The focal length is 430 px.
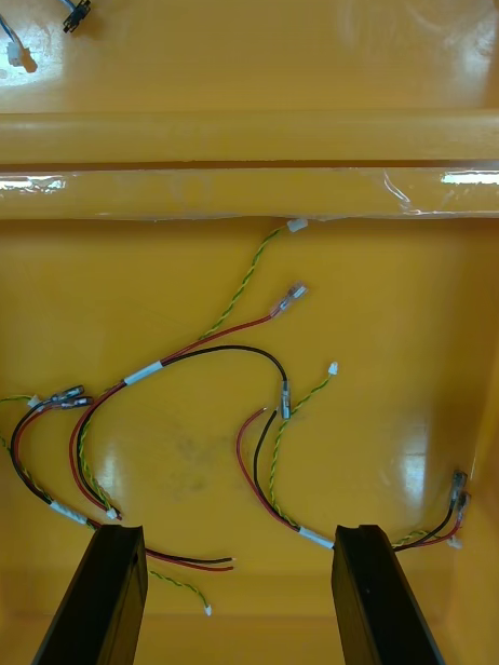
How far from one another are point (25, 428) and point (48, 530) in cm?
7.5

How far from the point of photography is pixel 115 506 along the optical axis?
25.9 cm

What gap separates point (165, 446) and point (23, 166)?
16.4cm

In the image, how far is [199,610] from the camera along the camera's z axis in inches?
11.33

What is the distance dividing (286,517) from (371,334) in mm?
126

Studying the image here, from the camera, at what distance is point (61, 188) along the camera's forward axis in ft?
0.456

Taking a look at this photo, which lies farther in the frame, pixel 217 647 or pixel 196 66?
pixel 217 647

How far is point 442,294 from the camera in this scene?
0.217 meters

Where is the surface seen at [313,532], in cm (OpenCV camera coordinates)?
(4.0, 12.4, 26.5)

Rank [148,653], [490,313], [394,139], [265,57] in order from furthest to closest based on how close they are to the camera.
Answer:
[148,653]
[490,313]
[265,57]
[394,139]

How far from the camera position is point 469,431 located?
24.2 centimetres

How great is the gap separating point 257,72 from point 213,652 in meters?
0.336

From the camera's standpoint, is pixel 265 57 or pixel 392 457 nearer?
pixel 265 57

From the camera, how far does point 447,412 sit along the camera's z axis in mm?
238

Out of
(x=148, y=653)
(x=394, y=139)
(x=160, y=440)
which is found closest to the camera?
(x=394, y=139)

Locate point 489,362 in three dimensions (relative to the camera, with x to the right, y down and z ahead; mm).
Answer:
(128, 16, 229)

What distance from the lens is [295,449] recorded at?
0.806ft

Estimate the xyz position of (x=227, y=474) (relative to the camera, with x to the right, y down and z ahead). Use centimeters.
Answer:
(-1.3, 8.4, 25.2)

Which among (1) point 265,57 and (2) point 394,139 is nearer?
(2) point 394,139

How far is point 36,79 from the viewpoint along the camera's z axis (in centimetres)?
18.4

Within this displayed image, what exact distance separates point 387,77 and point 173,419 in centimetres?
19.8

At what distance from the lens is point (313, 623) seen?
0.952 ft

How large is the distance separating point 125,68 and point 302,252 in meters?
0.113
